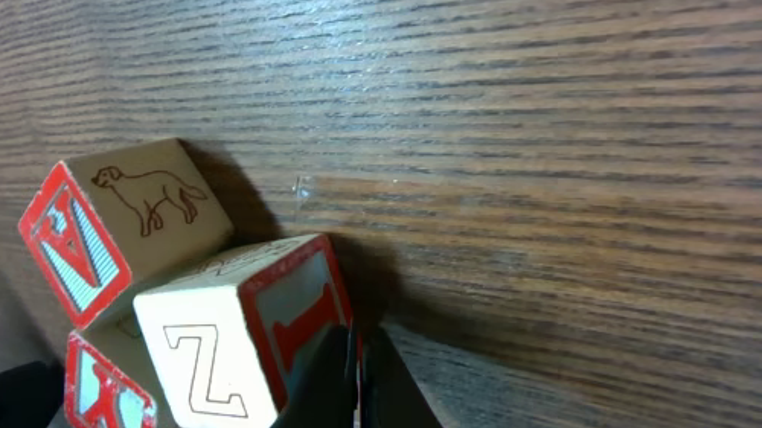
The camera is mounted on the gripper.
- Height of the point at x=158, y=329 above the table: 3 cm
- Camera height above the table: 9 cm
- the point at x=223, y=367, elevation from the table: 3 cm
